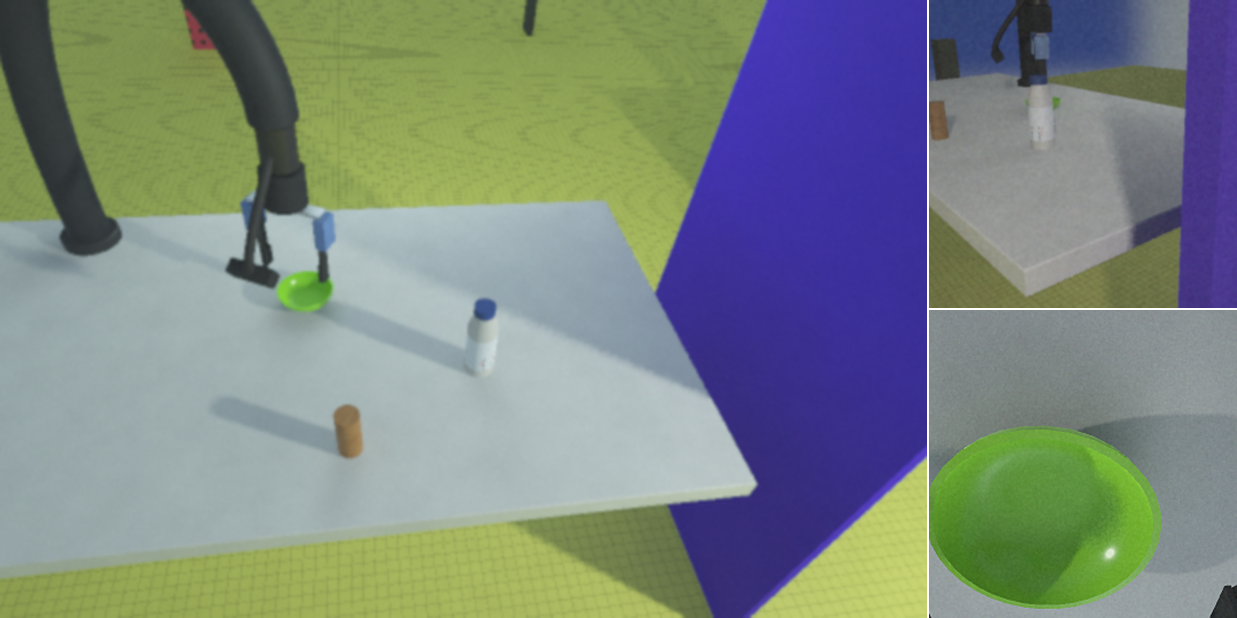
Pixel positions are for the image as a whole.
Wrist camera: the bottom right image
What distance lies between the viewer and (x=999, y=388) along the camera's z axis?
0.406 feet

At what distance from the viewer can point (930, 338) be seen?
0.368ft

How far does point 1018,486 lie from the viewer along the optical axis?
141 millimetres

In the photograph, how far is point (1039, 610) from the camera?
19.0 centimetres

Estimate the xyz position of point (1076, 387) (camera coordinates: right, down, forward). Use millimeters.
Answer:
(-2, -27, 125)

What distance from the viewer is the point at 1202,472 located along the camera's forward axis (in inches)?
5.75

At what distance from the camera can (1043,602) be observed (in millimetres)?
148

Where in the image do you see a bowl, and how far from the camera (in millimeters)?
[1043, 517], 149 millimeters

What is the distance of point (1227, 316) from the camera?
113 millimetres

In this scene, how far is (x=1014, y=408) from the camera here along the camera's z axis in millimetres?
128
